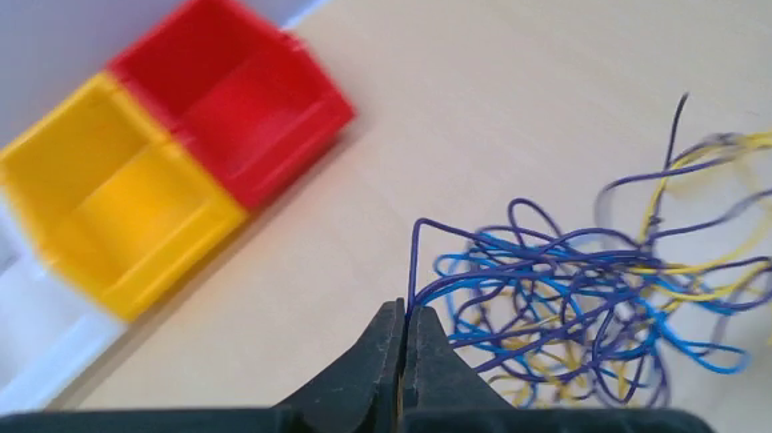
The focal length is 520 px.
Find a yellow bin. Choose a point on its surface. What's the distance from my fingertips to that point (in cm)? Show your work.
Where the fingertips would meet: pixel (409, 313), depth ≈ 14.9 cm
Yellow bin: pixel (120, 212), depth ≈ 47.1 cm
Forward = object depth − fingertip depth = 47.1 − 14.9 = 32.2 cm
Right of the fingertips ≈ -27.6 cm
Down from the fingertips ≈ -5.7 cm
Distance = √(forward² + right² + down²) = √(32.2² + (-27.6)² + (-5.7)²) = 42.8 cm
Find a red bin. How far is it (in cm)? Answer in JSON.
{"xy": [238, 89], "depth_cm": 50.2}
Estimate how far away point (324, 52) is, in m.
0.50
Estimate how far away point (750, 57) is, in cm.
39.4
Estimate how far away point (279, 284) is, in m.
0.41
